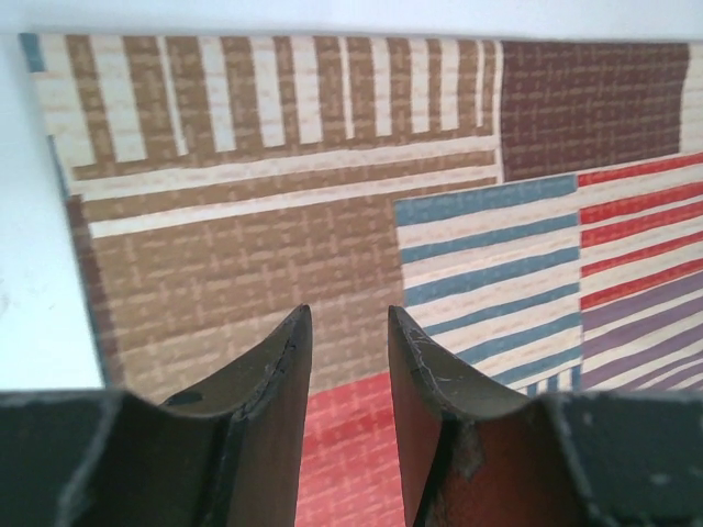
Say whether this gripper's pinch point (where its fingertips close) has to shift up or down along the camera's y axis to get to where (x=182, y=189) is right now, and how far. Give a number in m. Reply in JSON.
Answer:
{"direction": "up", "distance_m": 0.055}

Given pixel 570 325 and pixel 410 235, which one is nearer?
pixel 410 235

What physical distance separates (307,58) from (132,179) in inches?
4.20

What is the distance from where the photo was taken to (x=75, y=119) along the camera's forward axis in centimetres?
18.8

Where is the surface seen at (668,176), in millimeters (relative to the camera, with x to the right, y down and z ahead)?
(258, -73, 348)

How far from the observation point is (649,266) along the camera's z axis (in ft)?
1.16

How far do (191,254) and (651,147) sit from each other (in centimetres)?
35.2

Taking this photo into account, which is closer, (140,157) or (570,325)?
(140,157)

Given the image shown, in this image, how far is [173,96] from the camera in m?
0.20

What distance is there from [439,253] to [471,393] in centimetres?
20.2

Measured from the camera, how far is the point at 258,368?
92mm

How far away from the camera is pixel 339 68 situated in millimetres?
230

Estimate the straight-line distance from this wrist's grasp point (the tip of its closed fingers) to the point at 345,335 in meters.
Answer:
0.11

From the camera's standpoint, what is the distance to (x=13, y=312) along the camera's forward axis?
0.19 metres

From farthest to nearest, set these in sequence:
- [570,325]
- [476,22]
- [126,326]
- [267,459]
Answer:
1. [570,325]
2. [476,22]
3. [126,326]
4. [267,459]

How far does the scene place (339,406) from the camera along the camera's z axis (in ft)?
0.85

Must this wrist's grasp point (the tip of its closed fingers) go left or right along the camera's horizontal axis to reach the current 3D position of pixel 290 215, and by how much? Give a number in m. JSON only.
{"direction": "left", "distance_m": 0.033}

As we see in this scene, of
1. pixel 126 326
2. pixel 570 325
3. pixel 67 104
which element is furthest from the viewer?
pixel 570 325

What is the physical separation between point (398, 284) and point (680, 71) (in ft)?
0.96

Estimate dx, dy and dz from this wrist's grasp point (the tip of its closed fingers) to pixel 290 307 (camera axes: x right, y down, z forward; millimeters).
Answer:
(-34, 6, 89)

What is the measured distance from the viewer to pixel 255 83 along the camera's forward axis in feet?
0.70

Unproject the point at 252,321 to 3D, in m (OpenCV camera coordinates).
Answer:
(-0.055, 0.031, 0.231)

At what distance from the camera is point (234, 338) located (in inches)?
9.01

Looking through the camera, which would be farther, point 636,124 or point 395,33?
point 636,124

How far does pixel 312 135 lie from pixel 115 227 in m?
0.11

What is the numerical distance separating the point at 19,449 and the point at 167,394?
8.17 inches

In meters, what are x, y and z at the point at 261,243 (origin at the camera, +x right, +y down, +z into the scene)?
(-0.049, -0.011, 0.228)
